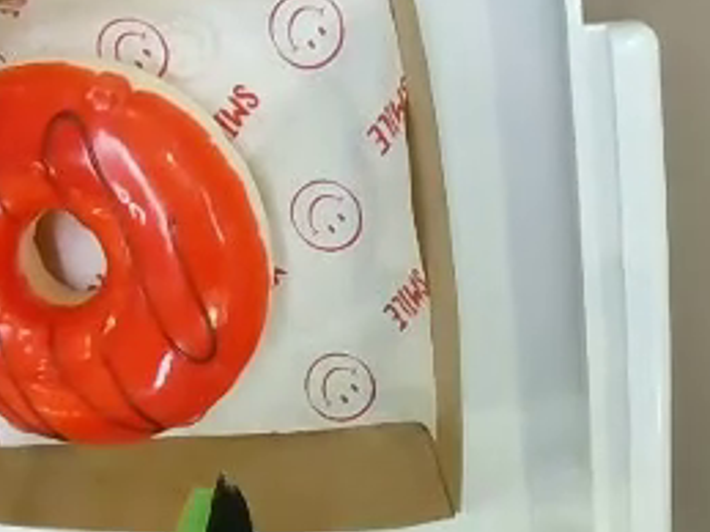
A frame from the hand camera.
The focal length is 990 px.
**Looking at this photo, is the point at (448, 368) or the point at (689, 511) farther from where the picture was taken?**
point at (689, 511)

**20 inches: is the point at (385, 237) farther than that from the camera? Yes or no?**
No.

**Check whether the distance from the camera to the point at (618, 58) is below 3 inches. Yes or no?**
No.

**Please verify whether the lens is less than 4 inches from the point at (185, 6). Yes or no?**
No.

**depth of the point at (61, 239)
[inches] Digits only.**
8.6

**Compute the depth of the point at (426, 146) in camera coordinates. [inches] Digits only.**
8.3

